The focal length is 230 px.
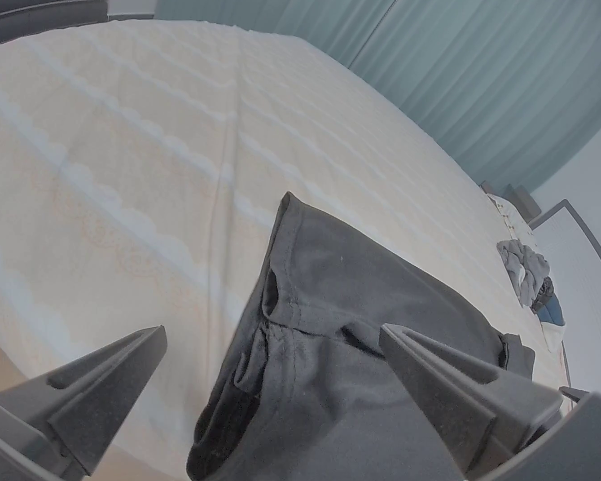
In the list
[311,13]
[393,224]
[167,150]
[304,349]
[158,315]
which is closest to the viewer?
[158,315]

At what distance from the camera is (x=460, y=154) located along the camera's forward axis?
1.406 metres

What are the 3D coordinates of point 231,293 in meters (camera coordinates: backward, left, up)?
(-0.133, 0.040, -0.032)

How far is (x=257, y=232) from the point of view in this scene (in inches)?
6.67

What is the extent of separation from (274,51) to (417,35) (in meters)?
1.132

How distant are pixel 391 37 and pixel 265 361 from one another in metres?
1.656

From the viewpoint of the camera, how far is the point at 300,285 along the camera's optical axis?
0.154m

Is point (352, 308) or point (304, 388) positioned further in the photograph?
point (352, 308)

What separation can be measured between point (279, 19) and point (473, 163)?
1639 mm

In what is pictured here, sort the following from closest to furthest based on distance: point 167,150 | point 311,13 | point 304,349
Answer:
point 304,349, point 167,150, point 311,13

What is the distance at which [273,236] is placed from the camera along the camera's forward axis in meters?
0.174

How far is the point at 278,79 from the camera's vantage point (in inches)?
14.81

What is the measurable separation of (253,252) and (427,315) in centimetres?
18.2

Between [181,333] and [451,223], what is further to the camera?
[451,223]

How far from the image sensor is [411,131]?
84.0cm

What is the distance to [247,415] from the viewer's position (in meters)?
0.101

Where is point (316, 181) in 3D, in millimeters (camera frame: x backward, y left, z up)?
(-252, -18, 65)

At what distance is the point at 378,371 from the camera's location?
14.8 centimetres

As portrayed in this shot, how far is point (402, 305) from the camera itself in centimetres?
20.0

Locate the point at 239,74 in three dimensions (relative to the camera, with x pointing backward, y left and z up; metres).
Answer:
(-0.300, 0.089, 0.258)

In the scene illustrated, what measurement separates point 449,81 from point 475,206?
0.943 metres

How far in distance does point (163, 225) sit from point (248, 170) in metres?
0.096

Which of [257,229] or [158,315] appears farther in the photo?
[257,229]
